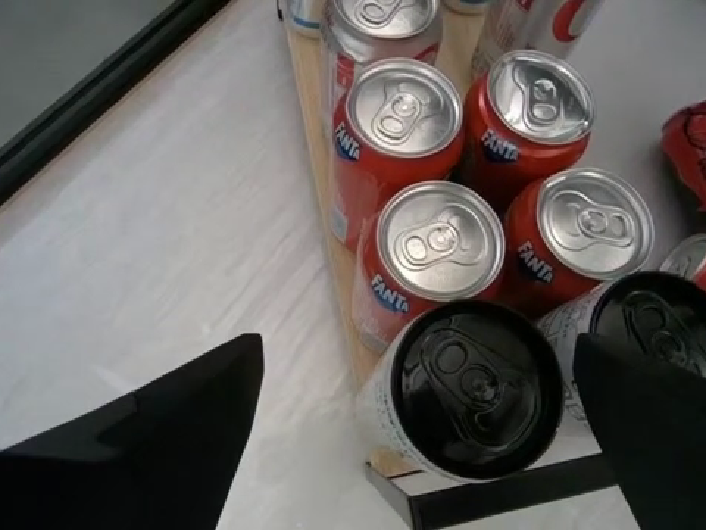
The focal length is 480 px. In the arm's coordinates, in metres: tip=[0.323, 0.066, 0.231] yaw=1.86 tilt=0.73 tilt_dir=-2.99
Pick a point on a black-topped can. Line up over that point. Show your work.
Black-topped can: at (459, 402)
Where the gripper would land: (388, 378)
Error right in the image ≈ 0.022 m
Error up in the image ≈ -0.007 m
Image right, in the arm's axes = (cos(yaw), sin(yaw)) = (cos(1.86), sin(1.86)) = (-0.285, 0.958)
Image up, in the arm's axes = (-sin(yaw), cos(yaw)) = (-0.958, -0.285)
Move = error right * image right + error up * image up = 0.022 * (-0.285, 0.958) + (-0.007) * (-0.958, -0.285) = (0.000, 0.023) m
New position = tip + move = (0.323, 0.066) + (0.000, 0.023) = (0.323, 0.089) m
Length of the move = sqrt(0.000^2 + 0.023^2) = 0.023 m
Lined up before the move (within 0.02 m)? 0.023 >= 0.02, so no
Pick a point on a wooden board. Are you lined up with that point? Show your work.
Wooden board: at (462, 24)
Where the gripper would land: (388, 378)
Error right in the image ≈ 0.088 m
Error up in the image ≈ 0.314 m
Image right, in the arm's axes = (cos(yaw), sin(yaw)) = (cos(1.86), sin(1.86)) = (-0.285, 0.958)
Image up, in the arm's axes = (-sin(yaw), cos(yaw)) = (-0.958, -0.285)
Move = error right * image right + error up * image up = 0.088 * (-0.285, 0.958) + 0.314 * (-0.958, -0.285) = (-0.326, -0.005) m
New position = tip + move = (0.323, 0.066) + (-0.326, -0.005) = (-0.003, 0.061) m
Length of the move = sqrt((-0.326)^2 + (-0.005)^2) = 0.326 m
Lined up (within 0.02 m)? 0.326 >= 0.02, so no
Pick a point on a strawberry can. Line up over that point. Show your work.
Strawberry can: at (430, 256)
Where the gripper would land: (388, 378)
Error right in the image ≈ 0.022 m
Error up in the image ≈ 0.054 m
Image right, in the arm's axes = (cos(yaw), sin(yaw)) = (cos(1.86), sin(1.86)) = (-0.285, 0.958)
Image up, in the arm's axes = (-sin(yaw), cos(yaw)) = (-0.958, -0.285)
Move = error right * image right + error up * image up = 0.022 * (-0.285, 0.958) + 0.054 * (-0.958, -0.285) = (-0.058, 0.006) m
New position = tip + move = (0.323, 0.066) + (-0.058, 0.006) = (0.265, 0.072) m
Length of the move = sqrt((-0.058)^2 + 0.006^2) = 0.058 m
Lined up before the move (within 0.02 m)? 0.058 >= 0.02, so no
